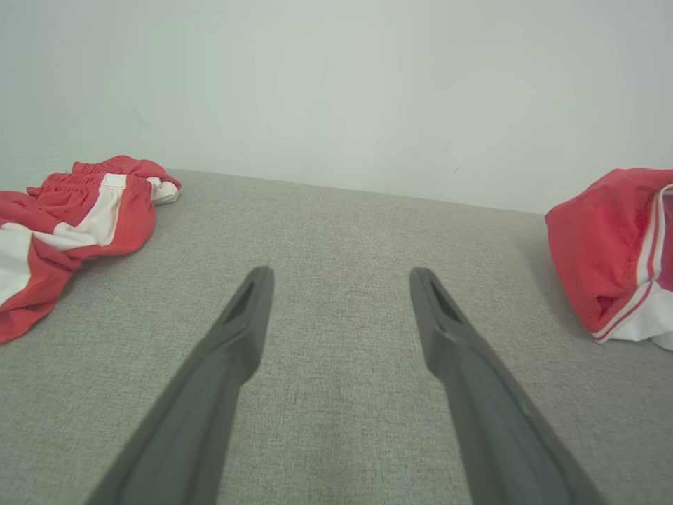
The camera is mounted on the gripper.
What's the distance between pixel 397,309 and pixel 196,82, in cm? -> As the crow flies, pixel 397,309 to pixel 196,82 is 53.8 cm.
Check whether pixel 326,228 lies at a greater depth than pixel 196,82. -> no
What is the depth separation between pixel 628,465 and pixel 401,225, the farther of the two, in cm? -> The range offset of pixel 401,225 beyond pixel 628,465 is 19.6 cm.
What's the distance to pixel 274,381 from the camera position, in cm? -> The scene depth at pixel 274,381 is 19.9 cm.
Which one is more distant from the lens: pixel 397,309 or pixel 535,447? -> In terms of distance to the camera, between pixel 397,309 and pixel 535,447 the larger belongs to pixel 397,309.
